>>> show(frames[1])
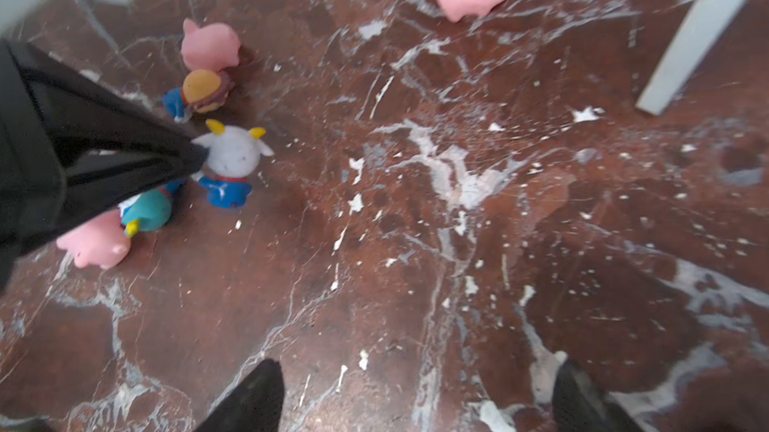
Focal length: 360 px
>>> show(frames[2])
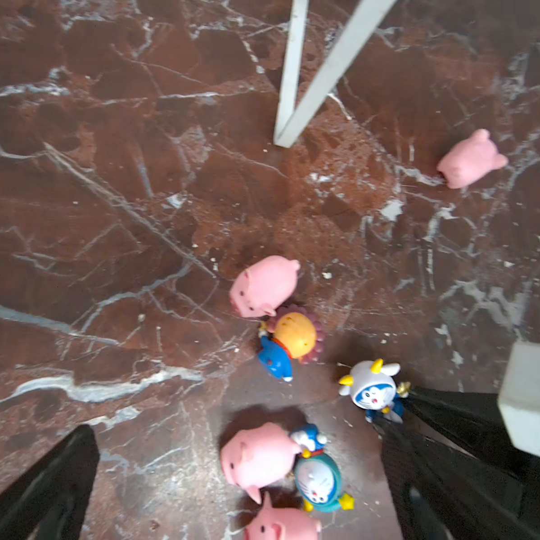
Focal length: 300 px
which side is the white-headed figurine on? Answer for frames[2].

Right

